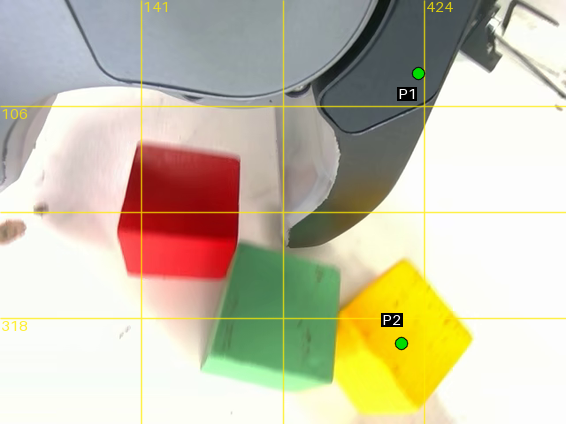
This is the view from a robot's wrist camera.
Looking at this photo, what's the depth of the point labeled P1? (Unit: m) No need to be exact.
0.07 m
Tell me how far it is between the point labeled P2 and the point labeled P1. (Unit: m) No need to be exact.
0.09 m
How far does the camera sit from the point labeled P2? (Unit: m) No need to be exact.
0.12 m
